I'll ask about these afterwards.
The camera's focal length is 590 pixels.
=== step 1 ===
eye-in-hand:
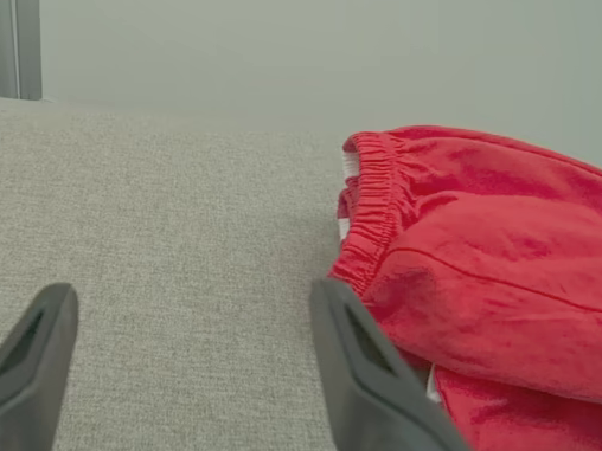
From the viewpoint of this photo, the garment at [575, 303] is 24.4 cm away.
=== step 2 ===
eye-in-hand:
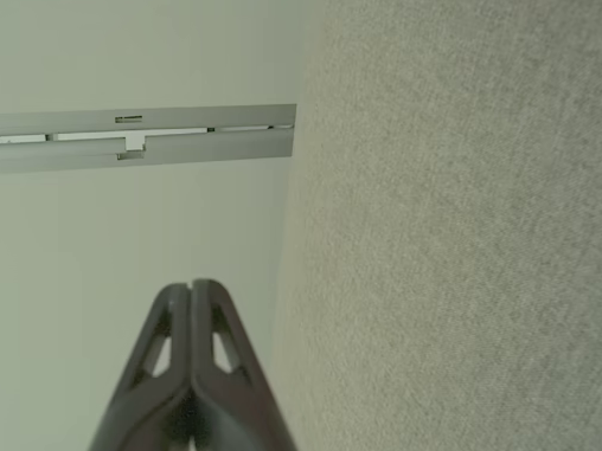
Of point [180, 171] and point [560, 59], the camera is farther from point [180, 171].
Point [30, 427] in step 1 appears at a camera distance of 7.5 cm.
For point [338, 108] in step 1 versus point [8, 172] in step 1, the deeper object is point [338, 108] in step 1.
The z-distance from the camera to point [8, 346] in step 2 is 81.7 cm.
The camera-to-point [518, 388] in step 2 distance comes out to 20.5 cm.
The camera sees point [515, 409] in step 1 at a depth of 23.9 cm.
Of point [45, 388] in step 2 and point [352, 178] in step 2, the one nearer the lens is point [352, 178] in step 2.
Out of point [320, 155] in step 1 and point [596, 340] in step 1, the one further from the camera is point [320, 155] in step 1.
